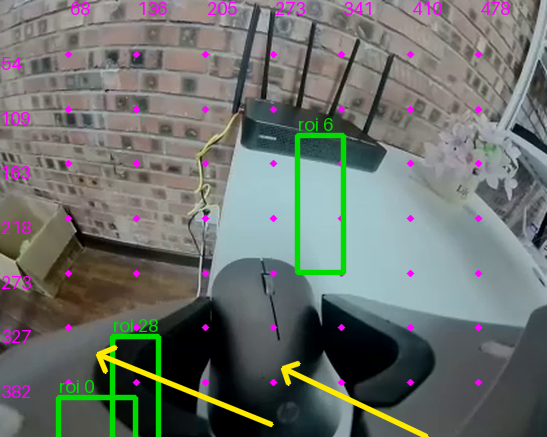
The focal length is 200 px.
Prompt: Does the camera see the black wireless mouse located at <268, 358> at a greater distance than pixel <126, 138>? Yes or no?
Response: no

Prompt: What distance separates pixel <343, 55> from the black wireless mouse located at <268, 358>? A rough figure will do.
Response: 57 centimetres

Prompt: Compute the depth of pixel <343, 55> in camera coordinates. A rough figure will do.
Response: 37 centimetres

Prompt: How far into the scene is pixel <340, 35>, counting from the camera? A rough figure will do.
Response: 34 centimetres

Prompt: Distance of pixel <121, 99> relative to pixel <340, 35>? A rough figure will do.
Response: 58 centimetres

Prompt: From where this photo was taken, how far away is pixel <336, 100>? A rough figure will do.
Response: 39 centimetres

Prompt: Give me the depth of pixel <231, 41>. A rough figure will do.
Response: 34 centimetres

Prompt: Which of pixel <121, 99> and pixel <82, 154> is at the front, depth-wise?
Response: pixel <121, 99>

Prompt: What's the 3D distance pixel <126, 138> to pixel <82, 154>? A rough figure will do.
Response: 21 centimetres

